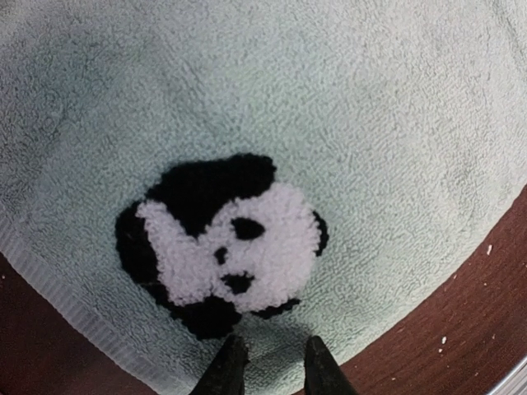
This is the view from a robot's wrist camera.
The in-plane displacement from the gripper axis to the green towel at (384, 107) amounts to 3.6cm right and 8.2cm up.
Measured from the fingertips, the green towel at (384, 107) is 9.3cm away.
